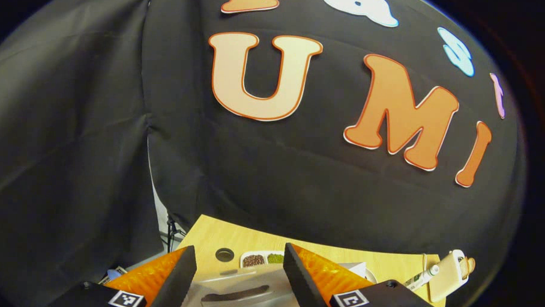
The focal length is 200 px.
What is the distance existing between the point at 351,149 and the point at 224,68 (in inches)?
17.95

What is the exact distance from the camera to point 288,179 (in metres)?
0.619

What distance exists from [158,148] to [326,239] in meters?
0.799

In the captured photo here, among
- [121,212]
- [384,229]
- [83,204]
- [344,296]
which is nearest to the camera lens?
[344,296]

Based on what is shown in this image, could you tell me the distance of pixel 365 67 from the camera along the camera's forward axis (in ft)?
1.414

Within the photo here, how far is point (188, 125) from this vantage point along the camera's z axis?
61.6 cm

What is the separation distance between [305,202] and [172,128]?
1.855ft

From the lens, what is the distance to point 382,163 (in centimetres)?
53.2

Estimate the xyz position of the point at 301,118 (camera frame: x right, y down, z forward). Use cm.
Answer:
(8.4, -11.1, 53.0)

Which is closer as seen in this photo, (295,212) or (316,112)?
(316,112)

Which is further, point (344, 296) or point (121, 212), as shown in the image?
point (121, 212)

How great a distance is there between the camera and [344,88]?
0.470 m

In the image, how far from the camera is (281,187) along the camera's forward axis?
63.7cm

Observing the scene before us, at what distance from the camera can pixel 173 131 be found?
0.630 metres

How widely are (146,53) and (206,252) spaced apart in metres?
0.801

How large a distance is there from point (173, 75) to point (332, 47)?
499 mm

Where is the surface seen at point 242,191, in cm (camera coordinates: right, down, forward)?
(-10.6, 15.6, 67.7)

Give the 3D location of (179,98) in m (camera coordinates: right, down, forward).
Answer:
(-0.302, -0.219, 0.572)

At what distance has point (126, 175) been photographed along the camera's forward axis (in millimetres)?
547

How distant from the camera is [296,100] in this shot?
20.11 inches

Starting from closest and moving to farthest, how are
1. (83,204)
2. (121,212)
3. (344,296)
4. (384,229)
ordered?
(344,296) → (83,204) → (121,212) → (384,229)

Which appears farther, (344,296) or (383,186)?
(383,186)

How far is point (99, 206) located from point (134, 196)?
6.74 inches
